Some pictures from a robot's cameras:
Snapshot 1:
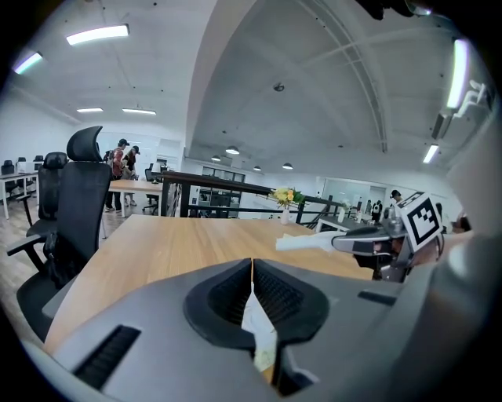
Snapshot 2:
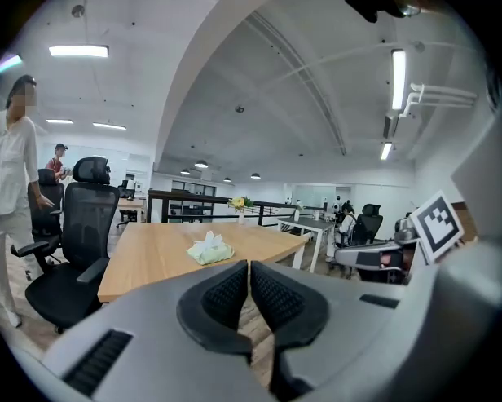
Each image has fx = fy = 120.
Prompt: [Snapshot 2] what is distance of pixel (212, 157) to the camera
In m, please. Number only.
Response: 6.00

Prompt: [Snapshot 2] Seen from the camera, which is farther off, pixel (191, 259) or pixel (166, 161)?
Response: pixel (166, 161)

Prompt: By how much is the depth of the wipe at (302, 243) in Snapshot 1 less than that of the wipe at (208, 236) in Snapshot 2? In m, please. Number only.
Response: 0.27

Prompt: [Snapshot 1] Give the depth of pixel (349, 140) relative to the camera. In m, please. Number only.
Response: 3.49

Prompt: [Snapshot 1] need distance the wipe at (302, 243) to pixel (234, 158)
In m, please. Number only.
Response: 6.64

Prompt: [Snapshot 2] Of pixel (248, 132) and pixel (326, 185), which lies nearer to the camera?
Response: pixel (248, 132)

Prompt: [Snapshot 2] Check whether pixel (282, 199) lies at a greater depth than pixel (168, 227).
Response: yes

